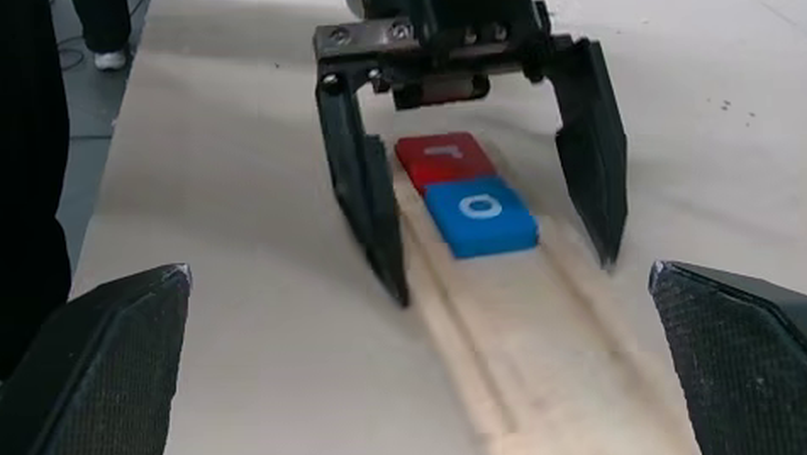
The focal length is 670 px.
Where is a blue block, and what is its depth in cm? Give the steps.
Pixel: (480, 216)
Edges: (436, 223), (525, 210)
Span in the image = √((525 − 436)² + (223 − 210)²) = 90 px
Real span ≈ 3.1 cm
Depth = focal length × real span ÷ span in the image = 670 × 3.1 ÷ 90 = 23.1 cm
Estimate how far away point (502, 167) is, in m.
0.259
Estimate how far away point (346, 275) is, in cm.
20.9
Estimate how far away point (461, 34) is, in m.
0.200
